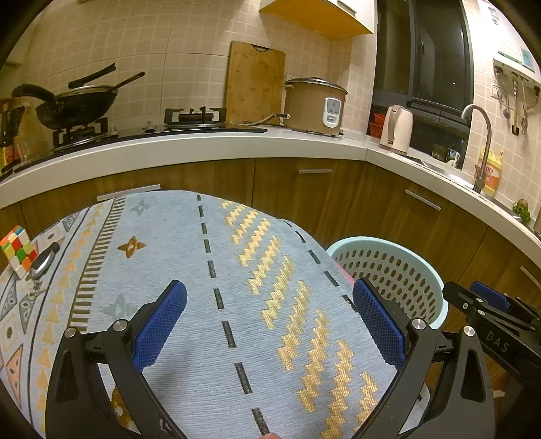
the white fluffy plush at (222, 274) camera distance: white fluffy plush not found
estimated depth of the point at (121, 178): 0.327 metres
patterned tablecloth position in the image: (210, 270)
